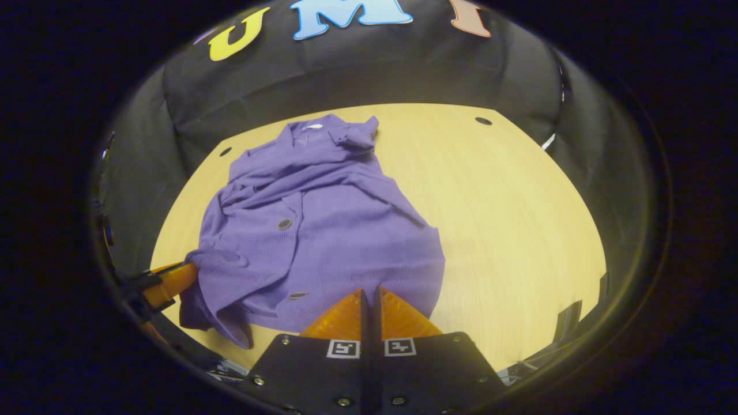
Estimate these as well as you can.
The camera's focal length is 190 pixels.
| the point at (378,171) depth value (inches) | 11 |
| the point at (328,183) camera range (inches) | 11 |
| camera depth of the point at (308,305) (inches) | 6 |
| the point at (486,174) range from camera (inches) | 11 |
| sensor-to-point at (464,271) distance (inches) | 7 |
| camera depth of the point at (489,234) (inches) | 8 |
